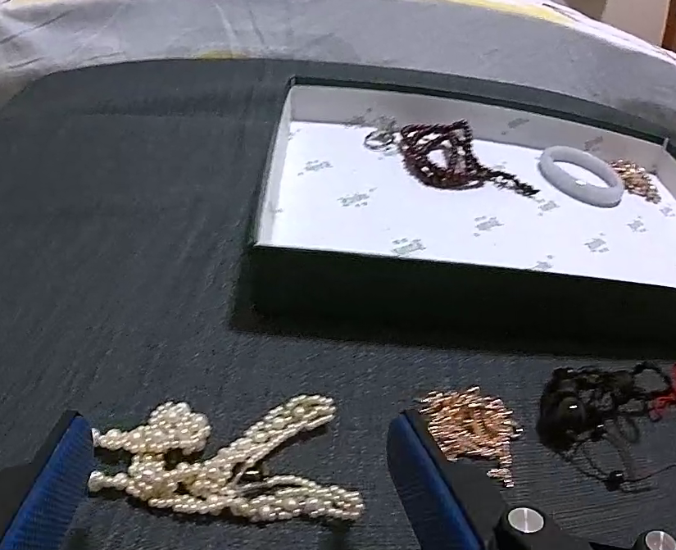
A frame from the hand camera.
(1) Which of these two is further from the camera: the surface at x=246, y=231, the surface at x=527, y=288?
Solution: the surface at x=246, y=231
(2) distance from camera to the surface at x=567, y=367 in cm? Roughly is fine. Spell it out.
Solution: twenty centimetres
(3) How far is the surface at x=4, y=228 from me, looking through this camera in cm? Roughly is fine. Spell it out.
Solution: twenty-four centimetres
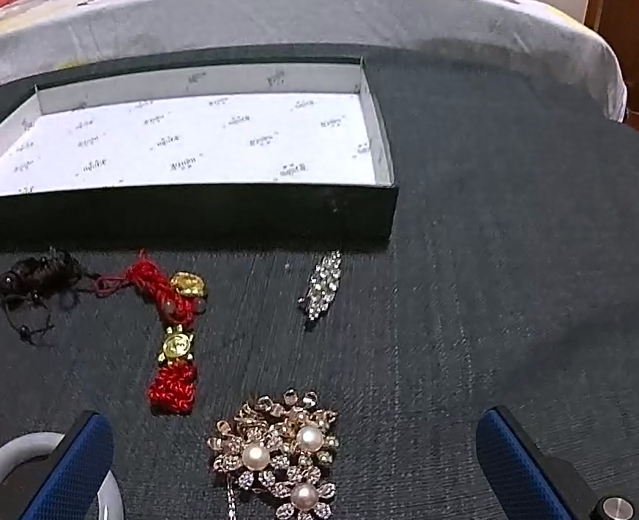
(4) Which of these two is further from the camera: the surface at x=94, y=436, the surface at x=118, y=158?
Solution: the surface at x=118, y=158
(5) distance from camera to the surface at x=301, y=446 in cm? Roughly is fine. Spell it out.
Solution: fifteen centimetres
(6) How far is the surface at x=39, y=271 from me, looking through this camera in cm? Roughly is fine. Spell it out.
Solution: twenty-one centimetres
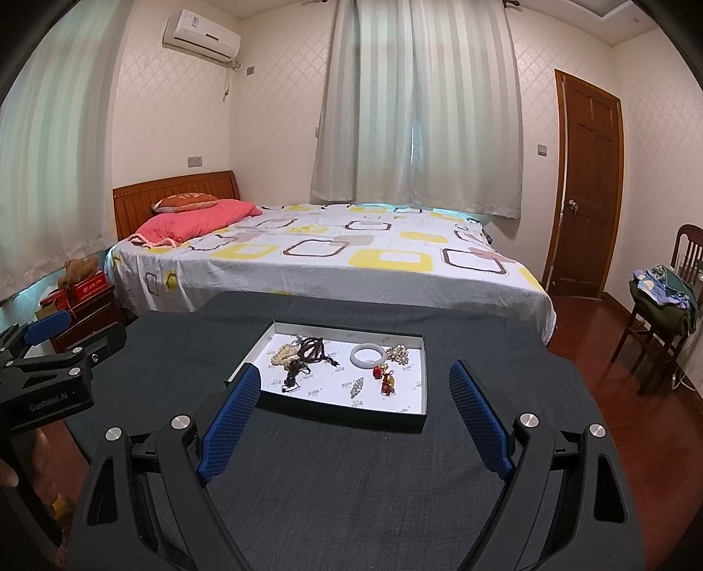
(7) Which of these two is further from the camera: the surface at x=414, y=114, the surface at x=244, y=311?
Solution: the surface at x=414, y=114
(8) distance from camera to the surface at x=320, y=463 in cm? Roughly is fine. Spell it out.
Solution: thirty-one centimetres
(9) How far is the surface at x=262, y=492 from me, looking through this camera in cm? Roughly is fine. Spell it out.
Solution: twenty-six centimetres
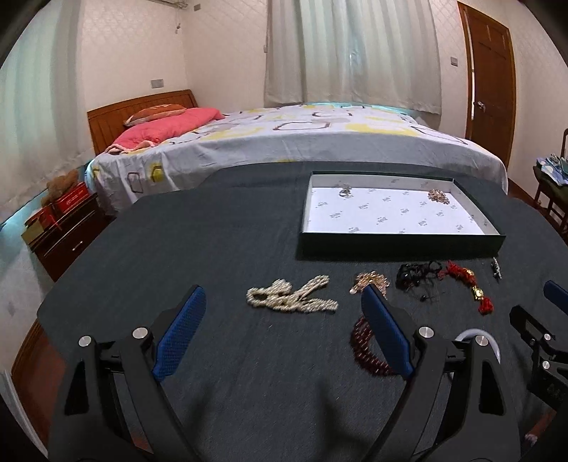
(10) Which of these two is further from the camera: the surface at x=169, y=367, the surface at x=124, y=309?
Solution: the surface at x=124, y=309
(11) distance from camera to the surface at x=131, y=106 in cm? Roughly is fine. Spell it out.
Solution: one hundred nineteen centimetres
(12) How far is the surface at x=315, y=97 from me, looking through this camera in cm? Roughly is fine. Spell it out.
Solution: one hundred seventy centimetres
